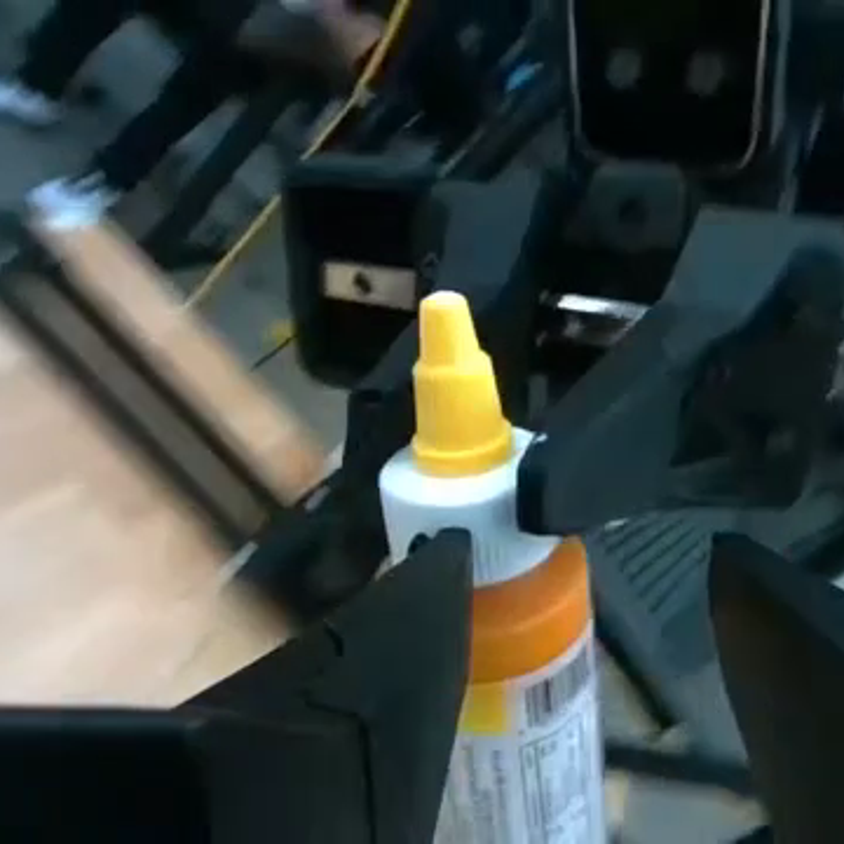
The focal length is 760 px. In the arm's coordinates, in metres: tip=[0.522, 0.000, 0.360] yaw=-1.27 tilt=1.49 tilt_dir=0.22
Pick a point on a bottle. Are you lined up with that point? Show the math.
Bottle: at (523, 795)
Spot straight below the gripper: (516, 618)
Error right in the picture ≈ 0.028 m
Error up in the picture ≈ -0.001 m
Picture right, in the arm's axes = (cos(yaw), sin(yaw)) = (cos(-1.27), sin(-1.27)) = (0.296, -0.955)
Picture up, in the arm's axes = (-sin(yaw), cos(yaw)) = (0.955, 0.296)
Move = error right · picture right + error up · picture up = 0.028 · (0.296, -0.955) + (-0.001) · (0.955, 0.296) = (0.007, -0.027) m
New position = tip + move = (0.522, 0.000) + (0.007, -0.027) = (0.529, -0.027) m
Distance to move = √(0.007² + (-0.027)²) = 0.028 m
Lined up (within 0.02 m)? 0.028 ≥ 0.02, so no
